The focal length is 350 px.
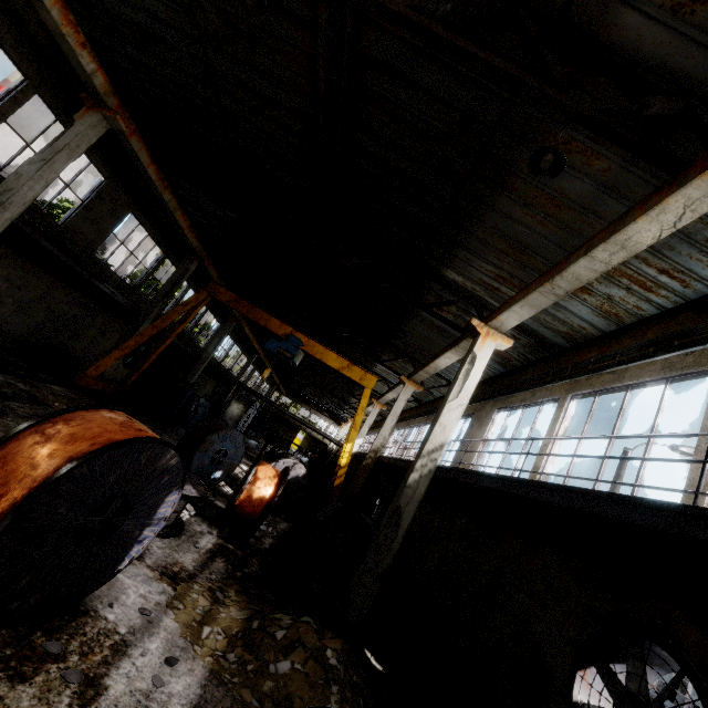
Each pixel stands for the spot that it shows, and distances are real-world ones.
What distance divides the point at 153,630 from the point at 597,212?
1006cm

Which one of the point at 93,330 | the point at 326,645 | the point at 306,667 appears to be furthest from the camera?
the point at 93,330

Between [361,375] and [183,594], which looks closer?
[183,594]

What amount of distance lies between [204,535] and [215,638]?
3.40 meters

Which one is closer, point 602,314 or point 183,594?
point 183,594

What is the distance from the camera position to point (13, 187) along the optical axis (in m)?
8.91

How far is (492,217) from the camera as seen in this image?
336 inches

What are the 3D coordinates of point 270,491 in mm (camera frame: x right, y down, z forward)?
(-2142, 3532, 9078)

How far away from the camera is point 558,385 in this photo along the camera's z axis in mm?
10562

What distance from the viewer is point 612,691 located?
4.98m

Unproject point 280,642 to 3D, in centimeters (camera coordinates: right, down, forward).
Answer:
(-104, 409, 502)

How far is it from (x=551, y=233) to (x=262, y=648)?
9.45 meters

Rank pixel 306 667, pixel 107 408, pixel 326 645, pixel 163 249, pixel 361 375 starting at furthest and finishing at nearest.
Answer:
pixel 163 249
pixel 361 375
pixel 326 645
pixel 306 667
pixel 107 408

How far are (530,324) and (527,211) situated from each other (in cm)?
444

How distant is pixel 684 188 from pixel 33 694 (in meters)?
8.49

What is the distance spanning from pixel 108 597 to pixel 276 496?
453cm

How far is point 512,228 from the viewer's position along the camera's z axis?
27.9ft

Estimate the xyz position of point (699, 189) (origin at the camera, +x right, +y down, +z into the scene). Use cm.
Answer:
(417, -198, 427)

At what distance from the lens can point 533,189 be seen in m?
7.37

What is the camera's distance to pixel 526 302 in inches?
304

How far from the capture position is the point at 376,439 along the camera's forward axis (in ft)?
53.1

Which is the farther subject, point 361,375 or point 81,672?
point 361,375

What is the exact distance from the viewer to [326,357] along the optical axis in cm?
1688
